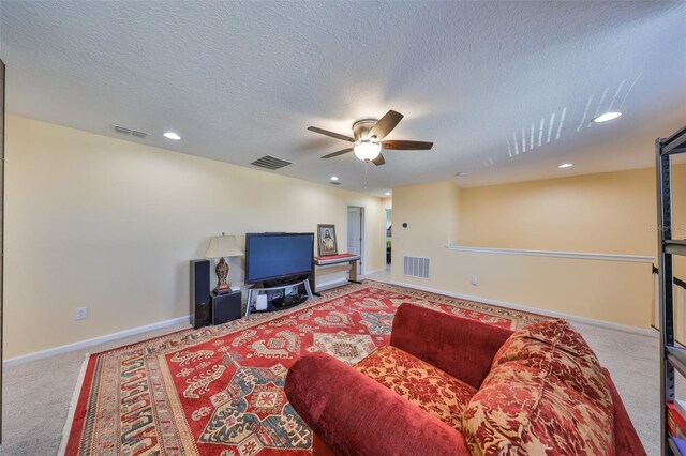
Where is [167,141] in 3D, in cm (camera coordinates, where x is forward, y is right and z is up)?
(271, -210, 103)

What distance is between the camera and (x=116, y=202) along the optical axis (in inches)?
104

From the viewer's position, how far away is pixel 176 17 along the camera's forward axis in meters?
1.12

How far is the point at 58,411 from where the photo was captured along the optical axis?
5.30 ft

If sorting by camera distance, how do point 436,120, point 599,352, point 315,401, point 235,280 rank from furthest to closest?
point 235,280
point 599,352
point 436,120
point 315,401

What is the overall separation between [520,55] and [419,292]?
4.02 meters

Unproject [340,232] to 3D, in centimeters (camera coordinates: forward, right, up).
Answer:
(541, -6, -12)

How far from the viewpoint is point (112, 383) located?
1.89m

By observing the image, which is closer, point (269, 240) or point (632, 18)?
point (632, 18)

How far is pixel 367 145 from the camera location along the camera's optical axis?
2.00 metres

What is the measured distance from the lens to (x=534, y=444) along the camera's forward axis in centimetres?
52

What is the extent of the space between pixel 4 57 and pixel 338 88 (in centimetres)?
205

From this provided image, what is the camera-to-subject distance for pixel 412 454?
0.62m

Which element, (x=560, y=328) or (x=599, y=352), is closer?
(x=560, y=328)

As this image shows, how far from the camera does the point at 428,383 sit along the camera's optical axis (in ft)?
4.38

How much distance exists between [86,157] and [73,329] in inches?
73.1

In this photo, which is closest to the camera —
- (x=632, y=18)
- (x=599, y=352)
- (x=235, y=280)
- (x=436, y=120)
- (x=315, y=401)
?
(x=315, y=401)

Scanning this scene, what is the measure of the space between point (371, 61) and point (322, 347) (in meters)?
2.63

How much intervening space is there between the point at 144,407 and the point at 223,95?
2399 millimetres

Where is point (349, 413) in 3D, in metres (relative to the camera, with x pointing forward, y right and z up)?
(0.78, 0.02, -0.64)

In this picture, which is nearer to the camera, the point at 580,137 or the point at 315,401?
the point at 315,401

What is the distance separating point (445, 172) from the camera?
3941 millimetres

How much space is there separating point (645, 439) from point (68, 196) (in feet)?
17.2
